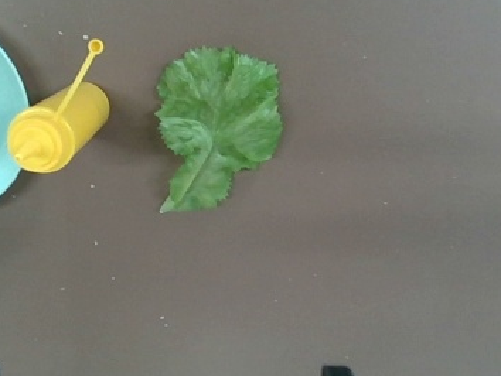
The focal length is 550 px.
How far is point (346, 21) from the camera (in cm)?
48.8
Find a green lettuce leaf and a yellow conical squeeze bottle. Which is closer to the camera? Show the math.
Green lettuce leaf: pixel (221, 123), depth ≈ 50.6 cm
Yellow conical squeeze bottle: pixel (48, 133), depth ≈ 36.7 cm
Depths: 36.7 < 50.6
Closer to the camera: yellow conical squeeze bottle
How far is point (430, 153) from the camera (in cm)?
52.3
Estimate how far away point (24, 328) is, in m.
0.588
